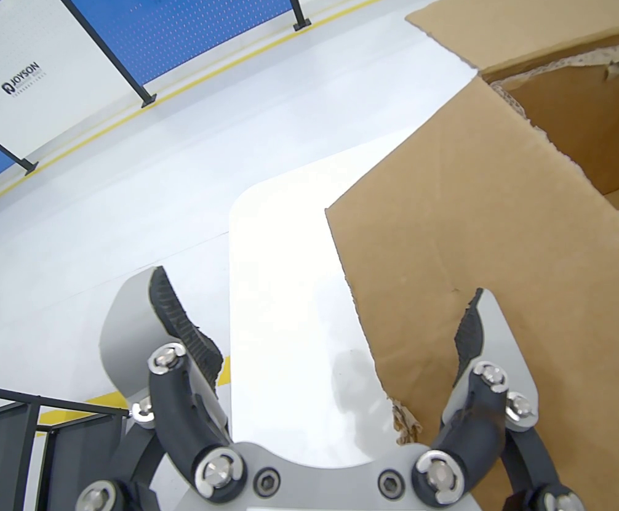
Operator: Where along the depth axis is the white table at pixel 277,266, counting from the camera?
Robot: roughly 1.1 feet
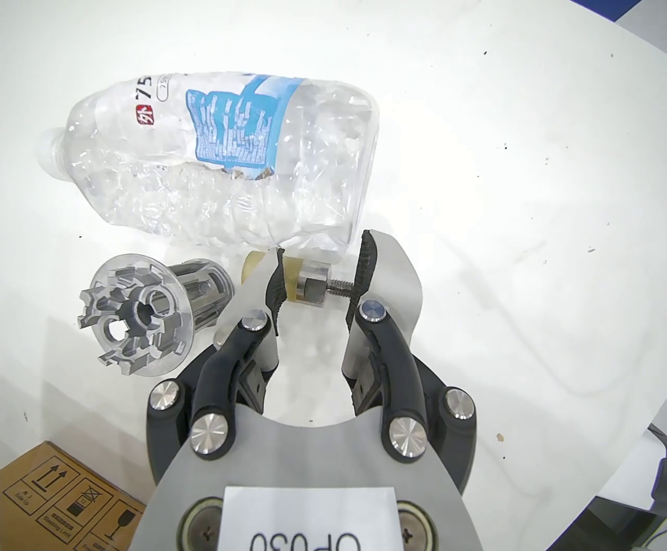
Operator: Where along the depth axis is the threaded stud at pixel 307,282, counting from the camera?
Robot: roughly 0.4 feet
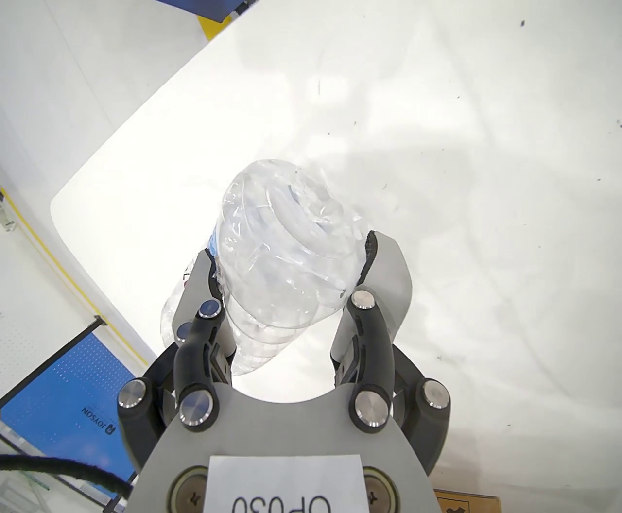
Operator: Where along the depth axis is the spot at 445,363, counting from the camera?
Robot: roughly 0.4 feet
